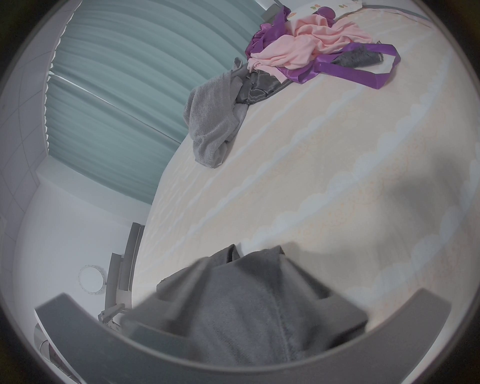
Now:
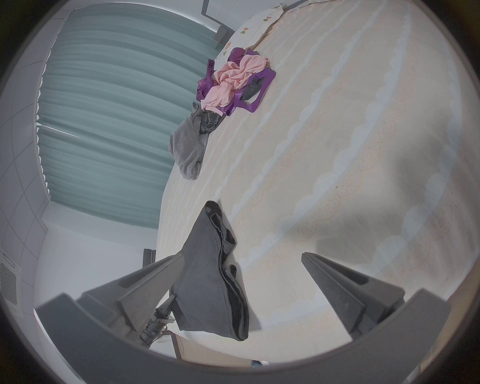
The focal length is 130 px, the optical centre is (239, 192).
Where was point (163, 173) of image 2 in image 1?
[171, 149]
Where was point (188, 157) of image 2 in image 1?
[212, 131]
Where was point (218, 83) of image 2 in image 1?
[293, 35]
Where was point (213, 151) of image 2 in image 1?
[262, 130]
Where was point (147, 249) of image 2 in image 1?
[136, 223]
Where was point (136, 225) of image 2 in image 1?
[130, 196]
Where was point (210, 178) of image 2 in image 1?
[254, 178]
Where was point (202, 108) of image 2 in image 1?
[250, 67]
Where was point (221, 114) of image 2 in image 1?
[283, 80]
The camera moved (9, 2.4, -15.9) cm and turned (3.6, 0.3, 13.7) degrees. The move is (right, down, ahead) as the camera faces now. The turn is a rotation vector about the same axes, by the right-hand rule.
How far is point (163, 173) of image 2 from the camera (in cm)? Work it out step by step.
Match in image 1: (171, 149)
Lens distortion: too large to triangulate
Estimated depth ≈ 170.8 cm
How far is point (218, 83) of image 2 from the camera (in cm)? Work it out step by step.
Match in image 1: (293, 35)
Lens distortion: too large to triangulate
Estimated depth ≈ 31.0 cm
